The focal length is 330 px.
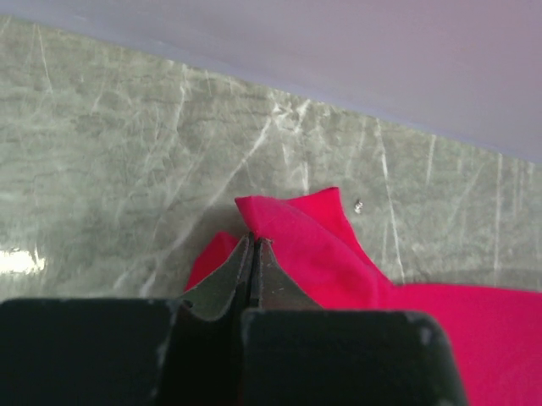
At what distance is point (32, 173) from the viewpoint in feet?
0.582

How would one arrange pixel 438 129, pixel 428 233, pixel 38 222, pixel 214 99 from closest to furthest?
pixel 38 222
pixel 214 99
pixel 428 233
pixel 438 129

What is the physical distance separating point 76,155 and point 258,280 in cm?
15.2

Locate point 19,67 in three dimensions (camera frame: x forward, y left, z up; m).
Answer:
(0.180, 0.137, 0.076)

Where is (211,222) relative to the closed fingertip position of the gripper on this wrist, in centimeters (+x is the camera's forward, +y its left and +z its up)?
(7.7, 3.4, 0.6)

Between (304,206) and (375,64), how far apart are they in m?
0.121

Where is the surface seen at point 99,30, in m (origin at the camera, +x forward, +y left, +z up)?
(0.202, 0.105, 0.107)

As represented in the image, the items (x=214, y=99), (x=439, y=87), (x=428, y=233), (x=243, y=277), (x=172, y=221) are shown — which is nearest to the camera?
(x=243, y=277)

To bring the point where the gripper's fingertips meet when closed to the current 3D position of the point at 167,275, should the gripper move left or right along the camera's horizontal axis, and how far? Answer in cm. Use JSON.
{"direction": "left", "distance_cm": 5.8}

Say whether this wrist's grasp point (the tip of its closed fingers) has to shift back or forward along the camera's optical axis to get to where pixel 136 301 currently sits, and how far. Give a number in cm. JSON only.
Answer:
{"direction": "back", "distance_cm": 11.5}

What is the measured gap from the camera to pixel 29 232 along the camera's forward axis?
0.571ft

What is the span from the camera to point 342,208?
282 mm

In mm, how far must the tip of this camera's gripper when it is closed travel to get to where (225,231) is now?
86

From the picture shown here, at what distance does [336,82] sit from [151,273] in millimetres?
205

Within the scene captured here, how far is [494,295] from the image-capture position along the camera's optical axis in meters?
0.377

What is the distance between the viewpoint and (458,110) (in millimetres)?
328

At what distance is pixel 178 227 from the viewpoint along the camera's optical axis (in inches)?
8.44

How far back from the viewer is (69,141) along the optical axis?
0.188 meters

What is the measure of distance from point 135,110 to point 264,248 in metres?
0.140

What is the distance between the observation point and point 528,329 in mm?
386

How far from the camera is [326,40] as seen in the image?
0.727ft

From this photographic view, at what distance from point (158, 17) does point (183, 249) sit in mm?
144

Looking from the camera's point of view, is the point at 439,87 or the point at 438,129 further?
the point at 438,129

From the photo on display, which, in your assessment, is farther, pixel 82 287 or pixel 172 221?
pixel 172 221

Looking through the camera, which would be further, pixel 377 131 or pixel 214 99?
pixel 377 131

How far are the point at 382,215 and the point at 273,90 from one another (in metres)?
0.153

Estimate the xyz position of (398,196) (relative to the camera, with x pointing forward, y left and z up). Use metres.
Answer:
(0.329, -0.128, 0.008)
